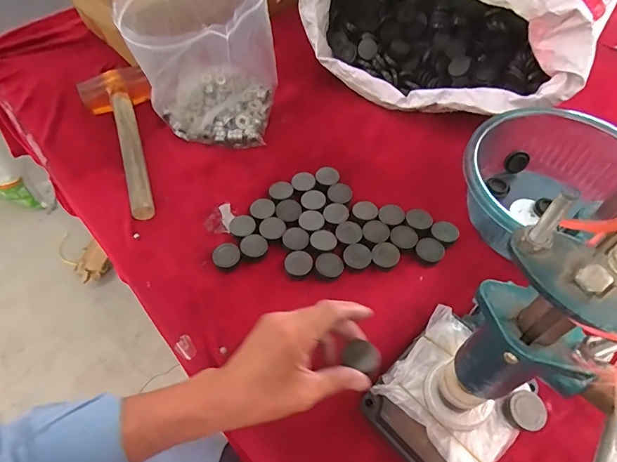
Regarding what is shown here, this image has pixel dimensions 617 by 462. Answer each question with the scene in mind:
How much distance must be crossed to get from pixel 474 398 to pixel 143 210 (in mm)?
434

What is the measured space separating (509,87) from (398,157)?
19.1 centimetres

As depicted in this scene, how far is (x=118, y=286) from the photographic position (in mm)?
1300

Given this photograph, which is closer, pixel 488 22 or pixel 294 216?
pixel 294 216

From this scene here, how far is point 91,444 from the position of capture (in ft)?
1.157

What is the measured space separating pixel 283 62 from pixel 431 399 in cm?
55.7

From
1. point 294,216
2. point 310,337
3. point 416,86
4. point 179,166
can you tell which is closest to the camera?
point 310,337

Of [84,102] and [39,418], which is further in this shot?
[84,102]

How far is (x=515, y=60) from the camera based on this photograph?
24.00 inches

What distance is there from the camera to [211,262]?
488 millimetres

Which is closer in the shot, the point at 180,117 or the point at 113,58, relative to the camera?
the point at 180,117

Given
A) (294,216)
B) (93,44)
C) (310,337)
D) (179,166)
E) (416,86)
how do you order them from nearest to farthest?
(310,337), (294,216), (179,166), (416,86), (93,44)

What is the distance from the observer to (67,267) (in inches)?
52.13

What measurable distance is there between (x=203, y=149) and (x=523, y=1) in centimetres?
47.1

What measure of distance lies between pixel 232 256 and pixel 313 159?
19.5cm

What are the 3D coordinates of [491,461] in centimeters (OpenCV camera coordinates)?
(15.7, 19.8, 34.2)

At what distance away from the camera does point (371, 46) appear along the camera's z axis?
659 millimetres

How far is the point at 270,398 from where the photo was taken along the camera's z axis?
0.316 metres

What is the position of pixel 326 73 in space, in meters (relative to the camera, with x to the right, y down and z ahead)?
(0.029, -0.258, 0.651)

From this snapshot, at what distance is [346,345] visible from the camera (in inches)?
14.84

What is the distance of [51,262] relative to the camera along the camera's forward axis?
4.417ft

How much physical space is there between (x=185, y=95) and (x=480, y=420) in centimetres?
56.3

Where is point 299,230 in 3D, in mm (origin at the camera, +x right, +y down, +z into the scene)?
(-11, 0, 498)
